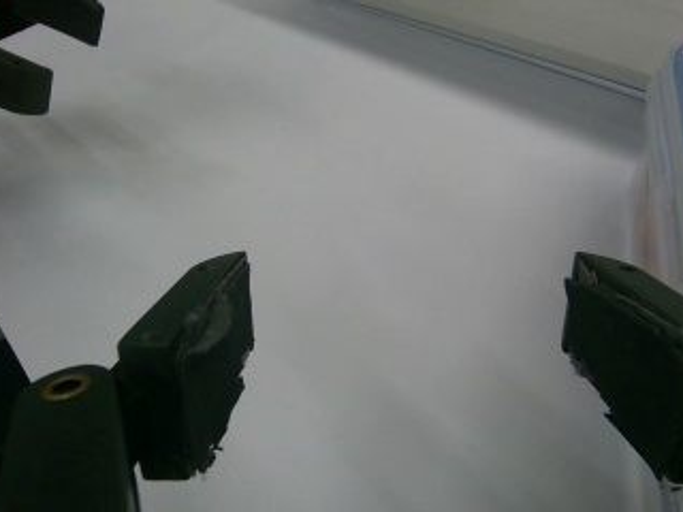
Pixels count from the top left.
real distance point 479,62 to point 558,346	7.7 inches
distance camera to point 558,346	6.9 inches
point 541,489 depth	5.9 inches
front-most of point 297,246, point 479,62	point 297,246
